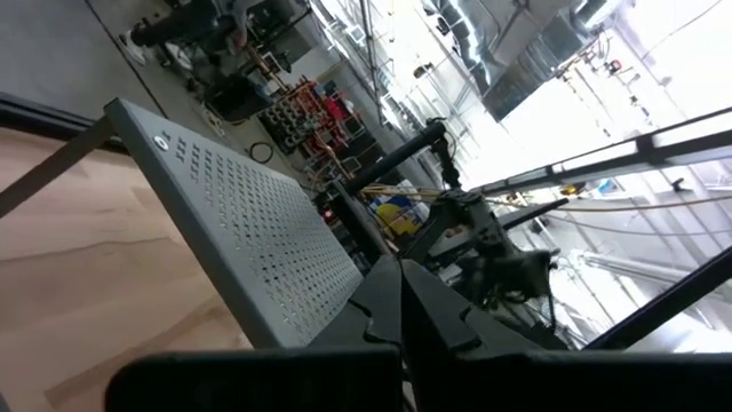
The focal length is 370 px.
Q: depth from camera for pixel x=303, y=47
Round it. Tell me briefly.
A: About 4.2 m from the camera.
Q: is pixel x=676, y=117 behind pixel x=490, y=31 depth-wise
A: no
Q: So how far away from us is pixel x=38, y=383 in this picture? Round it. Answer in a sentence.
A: Its depth is about 0.2 m.
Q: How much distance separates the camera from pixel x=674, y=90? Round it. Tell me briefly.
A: 2.3 m from the camera.
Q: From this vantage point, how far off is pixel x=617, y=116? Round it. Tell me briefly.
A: 2.7 m, roughly.
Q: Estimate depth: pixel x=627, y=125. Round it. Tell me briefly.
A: Roughly 2.7 m.
